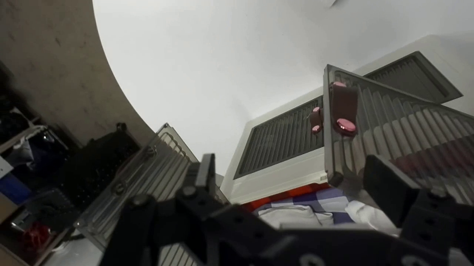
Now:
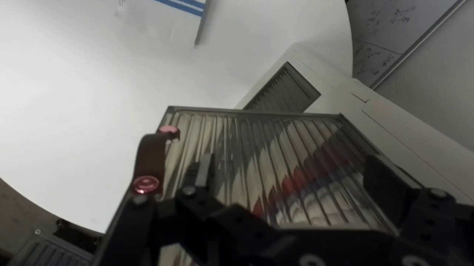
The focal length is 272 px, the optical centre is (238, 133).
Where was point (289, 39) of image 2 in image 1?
[425, 29]
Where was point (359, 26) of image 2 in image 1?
out of view
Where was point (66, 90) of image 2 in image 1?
[197, 12]
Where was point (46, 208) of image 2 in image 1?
[138, 108]
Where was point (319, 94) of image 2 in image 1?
[460, 94]
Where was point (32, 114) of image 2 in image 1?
[160, 24]
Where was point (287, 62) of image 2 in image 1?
[418, 52]
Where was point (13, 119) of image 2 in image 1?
[144, 23]
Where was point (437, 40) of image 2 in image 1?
out of view
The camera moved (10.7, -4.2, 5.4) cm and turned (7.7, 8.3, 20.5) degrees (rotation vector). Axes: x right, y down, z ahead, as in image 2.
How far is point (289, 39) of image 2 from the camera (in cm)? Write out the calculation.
In image 1: (425, 29)
Lens distortion: small
Without the rotation = (425, 29) rotated by (-7.7, -8.3, -20.5) degrees = (330, 30)
Parallax in x = 330 − 289 = 41 px
Pixels from centre = 330 − 238 = 92 px
Depth = (focal length × move right − pixels from centre × move ahead) / parallax = (272 × 10.7 − 92 × 5.4) / 41 = (2910.4 − 496.8) / 41 = 2413.6 / 41 = 58.9 cm
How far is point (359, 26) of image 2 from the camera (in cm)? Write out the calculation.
In image 1: out of view, so can't triangulate
Depth ≈ 103.9 cm
